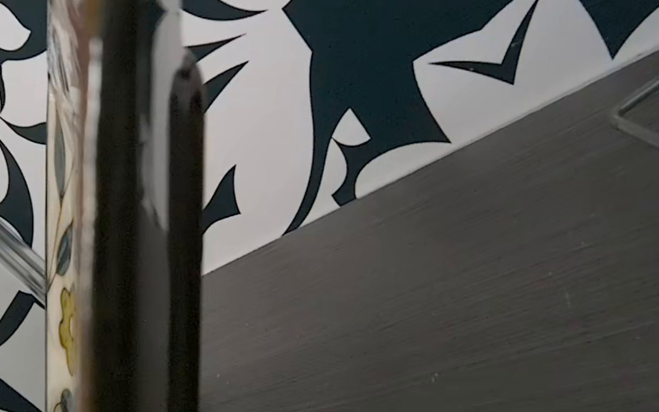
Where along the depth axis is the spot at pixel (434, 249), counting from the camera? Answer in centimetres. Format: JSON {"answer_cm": 44.8}
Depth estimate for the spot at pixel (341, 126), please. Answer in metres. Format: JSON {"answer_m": 0.563}
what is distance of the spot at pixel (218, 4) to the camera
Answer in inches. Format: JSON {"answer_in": 19.7}
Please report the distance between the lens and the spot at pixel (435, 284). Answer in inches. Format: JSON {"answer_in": 16.6}
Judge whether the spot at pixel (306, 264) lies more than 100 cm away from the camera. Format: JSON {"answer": false}
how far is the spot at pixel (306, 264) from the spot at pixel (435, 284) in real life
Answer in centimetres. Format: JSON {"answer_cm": 14.1}
